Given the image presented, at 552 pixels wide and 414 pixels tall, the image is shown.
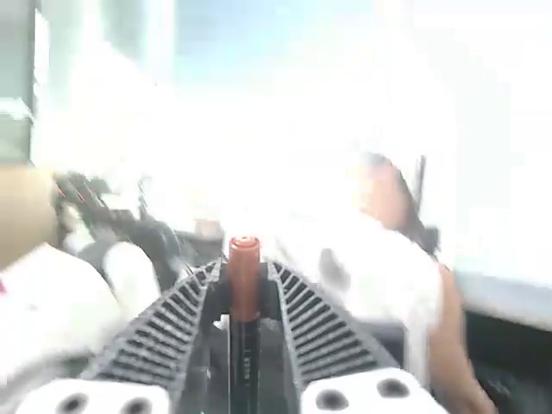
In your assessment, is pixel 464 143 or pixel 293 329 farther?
pixel 464 143

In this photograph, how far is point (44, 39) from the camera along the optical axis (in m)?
2.039

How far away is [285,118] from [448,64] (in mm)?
778

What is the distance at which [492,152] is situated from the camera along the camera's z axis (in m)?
1.545

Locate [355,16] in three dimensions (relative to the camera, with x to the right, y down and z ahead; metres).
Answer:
(0.406, -0.883, 1.886)

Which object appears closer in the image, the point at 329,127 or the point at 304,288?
the point at 304,288

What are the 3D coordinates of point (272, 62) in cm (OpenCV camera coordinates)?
(1.0, -73.7, 208.6)

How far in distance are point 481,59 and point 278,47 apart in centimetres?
98.1

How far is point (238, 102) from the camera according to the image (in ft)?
7.049

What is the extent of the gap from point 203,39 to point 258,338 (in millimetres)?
2432

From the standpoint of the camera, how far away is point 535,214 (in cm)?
146.1

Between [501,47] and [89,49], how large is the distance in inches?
79.72

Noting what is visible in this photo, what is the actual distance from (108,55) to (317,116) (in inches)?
49.63

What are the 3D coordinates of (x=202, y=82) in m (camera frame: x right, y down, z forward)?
(-0.400, -0.691, 2.282)

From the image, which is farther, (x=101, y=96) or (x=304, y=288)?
(x=101, y=96)

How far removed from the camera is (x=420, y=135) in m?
1.686

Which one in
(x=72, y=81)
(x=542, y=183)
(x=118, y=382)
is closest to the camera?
(x=118, y=382)

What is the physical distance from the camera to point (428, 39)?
1698 millimetres

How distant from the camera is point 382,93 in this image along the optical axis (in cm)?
178.4

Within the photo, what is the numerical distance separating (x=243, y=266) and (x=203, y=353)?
1.28 inches

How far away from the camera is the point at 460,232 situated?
1.578 meters

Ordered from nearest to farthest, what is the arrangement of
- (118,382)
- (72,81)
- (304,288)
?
(118,382) → (304,288) → (72,81)

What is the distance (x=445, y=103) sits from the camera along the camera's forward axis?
164.3cm
